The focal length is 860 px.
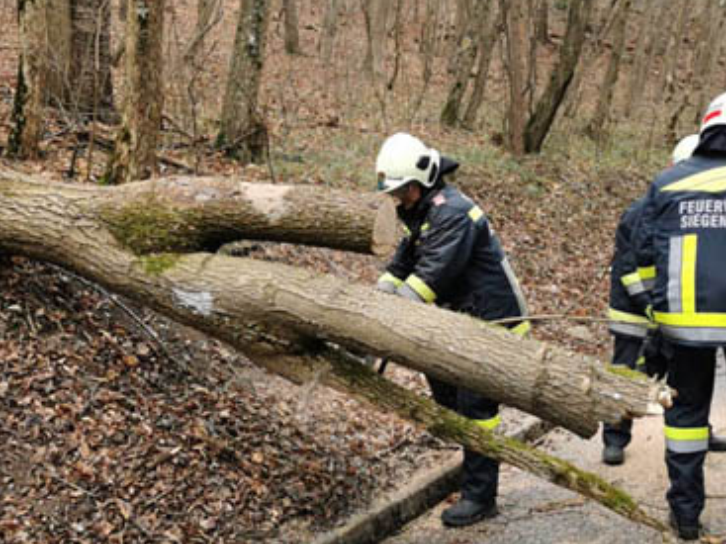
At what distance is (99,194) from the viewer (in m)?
5.02

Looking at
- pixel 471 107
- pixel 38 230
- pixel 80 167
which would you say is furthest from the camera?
pixel 471 107

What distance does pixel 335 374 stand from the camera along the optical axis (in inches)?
182

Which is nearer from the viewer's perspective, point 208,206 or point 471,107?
point 208,206

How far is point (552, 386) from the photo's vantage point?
13.5ft

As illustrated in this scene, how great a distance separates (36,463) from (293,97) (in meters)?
14.7

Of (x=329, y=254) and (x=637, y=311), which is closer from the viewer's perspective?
(x=637, y=311)

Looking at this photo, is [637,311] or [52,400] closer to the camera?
[52,400]

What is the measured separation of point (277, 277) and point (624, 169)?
587 inches

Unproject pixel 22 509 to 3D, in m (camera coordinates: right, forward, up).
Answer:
(-1.65, 3.98, -1.15)

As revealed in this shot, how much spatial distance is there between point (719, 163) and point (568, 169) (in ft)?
39.8

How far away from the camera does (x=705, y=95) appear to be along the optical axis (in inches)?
1142

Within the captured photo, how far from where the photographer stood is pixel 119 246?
4885mm

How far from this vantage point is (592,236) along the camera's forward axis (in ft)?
44.4

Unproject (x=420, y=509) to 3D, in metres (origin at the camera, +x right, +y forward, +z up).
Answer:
(0.36, 5.48, -1.52)

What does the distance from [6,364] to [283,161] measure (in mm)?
7653

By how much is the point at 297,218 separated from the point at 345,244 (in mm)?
290

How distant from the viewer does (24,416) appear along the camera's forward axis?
4492mm

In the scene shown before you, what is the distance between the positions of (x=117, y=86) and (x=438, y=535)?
37.9ft

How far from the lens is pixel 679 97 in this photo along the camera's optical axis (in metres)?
32.1

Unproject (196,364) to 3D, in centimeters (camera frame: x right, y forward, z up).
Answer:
(-116, 589, -65)

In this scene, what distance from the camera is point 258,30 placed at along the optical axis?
11101 millimetres

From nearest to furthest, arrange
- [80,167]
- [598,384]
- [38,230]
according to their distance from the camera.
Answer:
[598,384] → [38,230] → [80,167]
